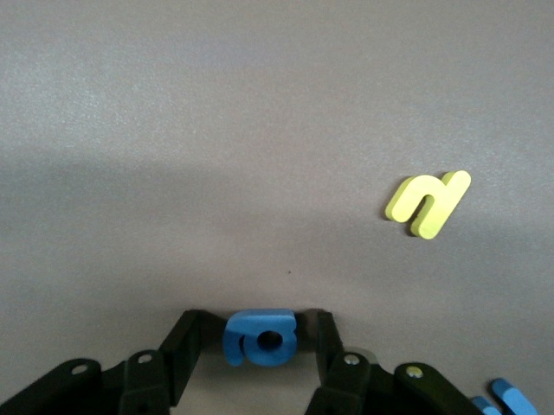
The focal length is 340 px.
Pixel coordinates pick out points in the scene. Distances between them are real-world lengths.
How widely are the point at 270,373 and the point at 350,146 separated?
111 mm

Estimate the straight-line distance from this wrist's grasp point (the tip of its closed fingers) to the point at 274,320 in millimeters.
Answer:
24

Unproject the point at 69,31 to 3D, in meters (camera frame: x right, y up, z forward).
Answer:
(-0.089, 0.076, 0.140)

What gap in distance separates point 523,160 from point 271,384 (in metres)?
0.156

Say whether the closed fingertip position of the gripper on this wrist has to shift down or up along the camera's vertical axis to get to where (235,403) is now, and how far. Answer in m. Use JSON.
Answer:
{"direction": "down", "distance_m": 0.029}

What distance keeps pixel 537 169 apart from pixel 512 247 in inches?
1.48

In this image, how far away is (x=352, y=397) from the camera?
0.089 metres

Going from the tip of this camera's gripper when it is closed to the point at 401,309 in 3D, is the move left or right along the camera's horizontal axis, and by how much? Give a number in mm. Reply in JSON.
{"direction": "right", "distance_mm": 67}

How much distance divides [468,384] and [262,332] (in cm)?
10.4

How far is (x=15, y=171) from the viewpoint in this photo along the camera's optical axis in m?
0.145

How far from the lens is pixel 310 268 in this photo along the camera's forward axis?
15.3cm

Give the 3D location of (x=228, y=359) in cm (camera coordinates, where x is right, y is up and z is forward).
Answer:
(-2.3, -6.6, 14.8)

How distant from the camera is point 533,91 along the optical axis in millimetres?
148

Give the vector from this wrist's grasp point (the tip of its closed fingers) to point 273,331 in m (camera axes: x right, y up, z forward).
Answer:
(0.008, 0.007, -0.010)

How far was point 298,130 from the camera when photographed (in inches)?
5.78

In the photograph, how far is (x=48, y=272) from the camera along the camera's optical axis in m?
0.150

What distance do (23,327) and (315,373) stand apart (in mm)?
136

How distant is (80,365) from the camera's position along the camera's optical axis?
0.345 ft

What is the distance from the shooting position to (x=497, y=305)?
15.7 cm

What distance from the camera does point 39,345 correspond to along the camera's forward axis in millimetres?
153

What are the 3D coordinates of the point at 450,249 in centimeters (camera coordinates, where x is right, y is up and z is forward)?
(7.9, -1.8, 15.4)

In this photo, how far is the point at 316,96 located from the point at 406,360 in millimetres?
130
